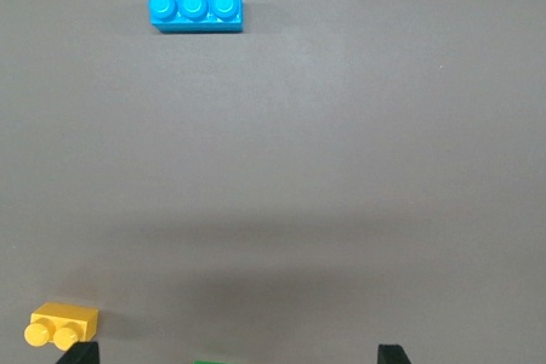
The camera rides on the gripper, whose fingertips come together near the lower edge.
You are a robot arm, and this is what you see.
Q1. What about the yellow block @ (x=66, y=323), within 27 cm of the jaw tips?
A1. No

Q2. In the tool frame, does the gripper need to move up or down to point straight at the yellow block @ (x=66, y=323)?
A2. Down

